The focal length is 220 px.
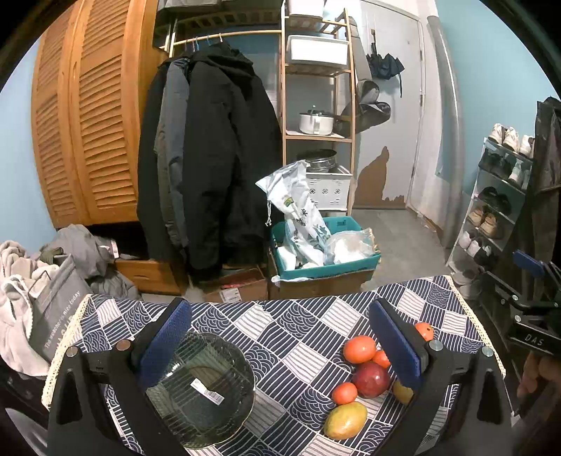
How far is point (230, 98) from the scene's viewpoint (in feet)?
1.837

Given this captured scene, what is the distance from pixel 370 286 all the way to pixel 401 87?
1.452 meters

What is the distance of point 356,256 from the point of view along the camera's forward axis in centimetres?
70.7

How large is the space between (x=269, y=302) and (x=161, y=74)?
78.4 cm

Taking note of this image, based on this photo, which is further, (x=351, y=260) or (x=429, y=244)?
(x=429, y=244)

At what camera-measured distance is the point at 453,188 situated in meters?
1.168

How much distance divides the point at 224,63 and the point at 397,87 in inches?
59.13

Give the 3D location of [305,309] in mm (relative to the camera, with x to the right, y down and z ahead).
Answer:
(62, 169, 480)

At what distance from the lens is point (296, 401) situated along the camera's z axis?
0.982 ft

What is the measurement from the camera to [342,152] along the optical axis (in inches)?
42.55

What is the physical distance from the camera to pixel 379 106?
732 mm

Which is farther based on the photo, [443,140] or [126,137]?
[443,140]

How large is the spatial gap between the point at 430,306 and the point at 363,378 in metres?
0.326

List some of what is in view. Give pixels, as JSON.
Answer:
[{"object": "glass bowl", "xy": [203, 389]}]

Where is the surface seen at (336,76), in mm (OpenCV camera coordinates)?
(292, -807, 838)

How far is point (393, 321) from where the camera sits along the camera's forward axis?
0.083 meters

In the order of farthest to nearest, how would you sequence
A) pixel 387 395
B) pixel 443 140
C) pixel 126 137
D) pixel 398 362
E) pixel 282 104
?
pixel 443 140 > pixel 282 104 > pixel 126 137 > pixel 387 395 > pixel 398 362

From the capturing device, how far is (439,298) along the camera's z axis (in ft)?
1.563
